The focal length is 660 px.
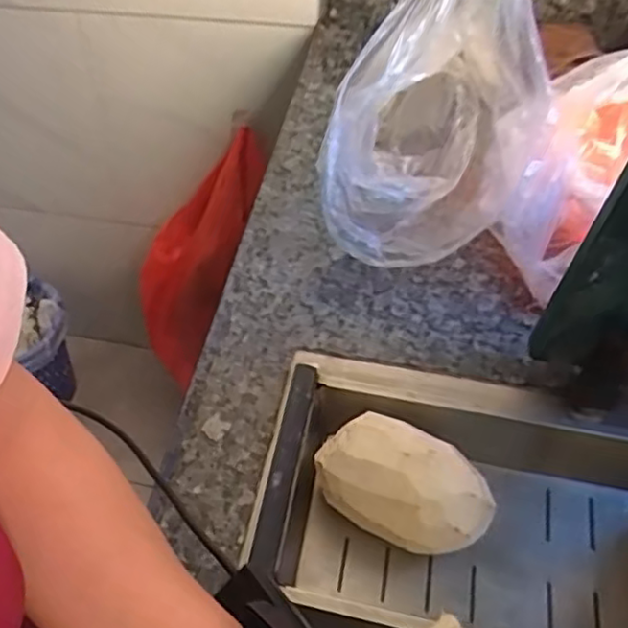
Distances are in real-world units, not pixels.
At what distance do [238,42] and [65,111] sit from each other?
359 millimetres

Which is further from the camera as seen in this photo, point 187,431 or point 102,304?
point 102,304

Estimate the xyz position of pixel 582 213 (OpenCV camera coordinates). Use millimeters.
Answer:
(217, -79, 609)

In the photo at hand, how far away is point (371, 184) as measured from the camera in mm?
663

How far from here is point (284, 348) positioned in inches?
22.94

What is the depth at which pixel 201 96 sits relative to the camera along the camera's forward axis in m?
1.027

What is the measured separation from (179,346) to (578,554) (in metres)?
0.746

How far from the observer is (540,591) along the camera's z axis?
20.32 inches

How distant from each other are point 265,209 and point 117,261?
75.3 cm

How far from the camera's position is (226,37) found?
0.956 meters

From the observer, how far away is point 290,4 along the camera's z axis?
920mm

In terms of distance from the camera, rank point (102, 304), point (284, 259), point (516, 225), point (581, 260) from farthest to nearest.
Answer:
point (102, 304), point (284, 259), point (516, 225), point (581, 260)

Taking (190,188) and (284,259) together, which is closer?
(284,259)

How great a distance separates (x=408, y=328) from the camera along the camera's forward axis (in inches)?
23.88

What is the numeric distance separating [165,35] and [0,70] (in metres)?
0.328

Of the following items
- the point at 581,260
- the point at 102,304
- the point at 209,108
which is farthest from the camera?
the point at 102,304

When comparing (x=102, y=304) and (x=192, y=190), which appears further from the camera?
(x=102, y=304)

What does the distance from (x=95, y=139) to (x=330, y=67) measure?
19.32 inches

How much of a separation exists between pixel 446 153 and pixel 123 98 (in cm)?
60.6

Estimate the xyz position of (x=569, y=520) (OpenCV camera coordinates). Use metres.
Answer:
(0.202, 0.169, 0.555)

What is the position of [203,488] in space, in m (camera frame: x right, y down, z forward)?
(-0.085, 0.135, 0.489)

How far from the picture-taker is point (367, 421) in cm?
52.0

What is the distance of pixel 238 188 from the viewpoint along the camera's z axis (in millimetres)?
1049
